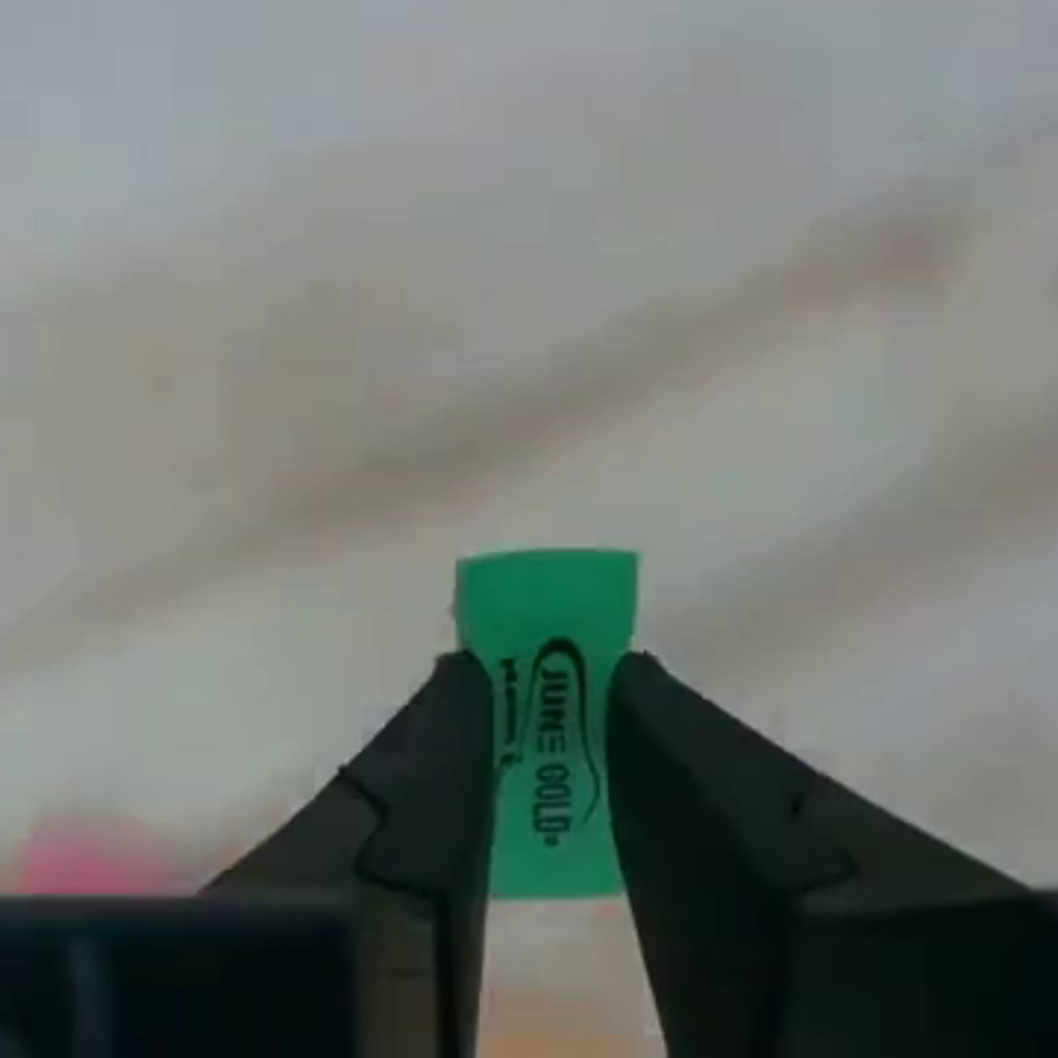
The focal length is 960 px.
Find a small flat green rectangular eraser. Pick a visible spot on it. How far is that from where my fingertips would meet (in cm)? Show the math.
Where the fingertips would meet: pixel (551, 704), depth ≈ 11.0 cm
Small flat green rectangular eraser: pixel (542, 721), depth ≈ 10.3 cm
Forward = object depth − fingertip depth = 10.3 − 11.0 = -0.7 cm
Right of the fingertips ≈ -0.2 cm
Down from the fingertips ≈ 0.1 cm
Total distance = √(forward² + right² + down²) = √((-0.7)² + (-0.2)² + 0.1²) = 0.7 cm
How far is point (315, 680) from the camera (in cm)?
16.5
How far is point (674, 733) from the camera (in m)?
0.083
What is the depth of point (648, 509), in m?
0.168
